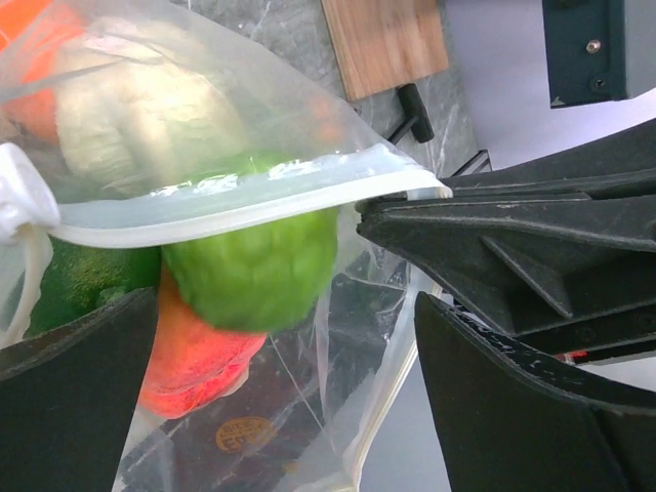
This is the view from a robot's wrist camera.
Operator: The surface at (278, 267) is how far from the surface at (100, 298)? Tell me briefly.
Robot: Somewhere around 0.064 m.
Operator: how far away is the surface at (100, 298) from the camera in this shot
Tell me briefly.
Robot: It's 0.151 m away.
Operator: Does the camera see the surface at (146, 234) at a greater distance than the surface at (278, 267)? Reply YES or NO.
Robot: NO
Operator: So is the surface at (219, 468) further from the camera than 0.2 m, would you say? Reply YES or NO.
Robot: YES
